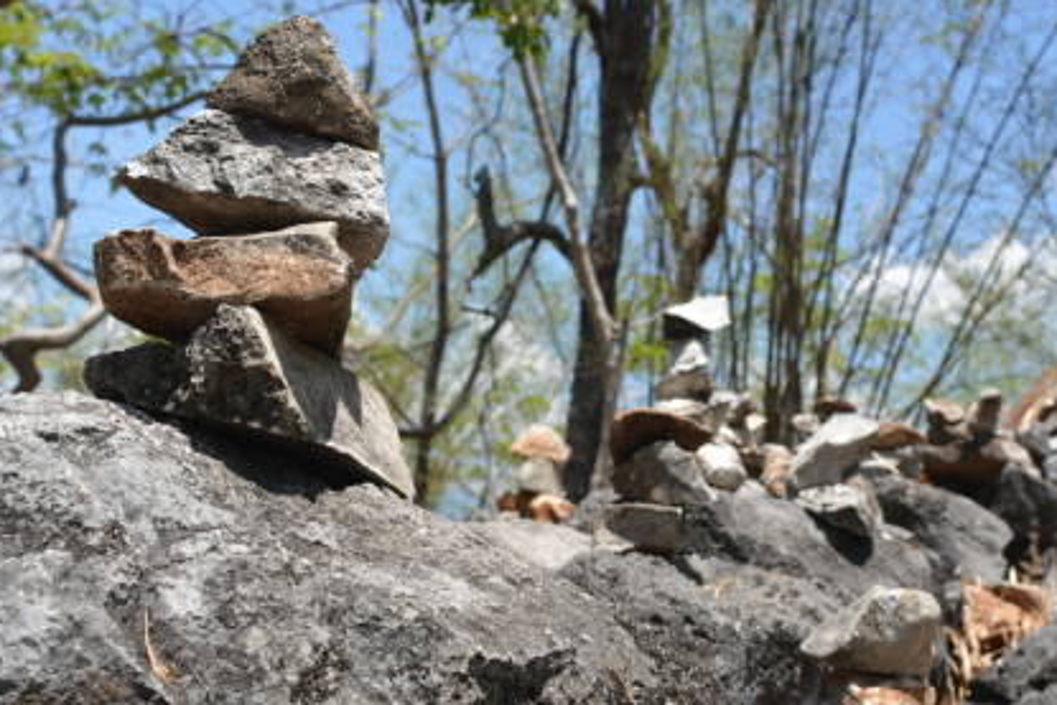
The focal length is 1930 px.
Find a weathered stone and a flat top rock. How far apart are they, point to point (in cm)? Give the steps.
Weathered stone: at (261, 395), depth ≈ 102.3 cm
Flat top rock: at (263, 181), depth ≈ 110.6 cm
Difference in the image plane ≈ 12.6 cm
Depth difference = 110.6 - 102.3 = 8.3 cm
Distance = √(difference in the image plane² + depth difference²) = √(12.6² + 8.3²) = 15.1 cm
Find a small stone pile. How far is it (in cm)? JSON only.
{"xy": [258, 263], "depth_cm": 105.8}
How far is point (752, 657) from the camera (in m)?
1.154
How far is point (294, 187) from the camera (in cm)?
111.0
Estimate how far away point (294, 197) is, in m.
1.109
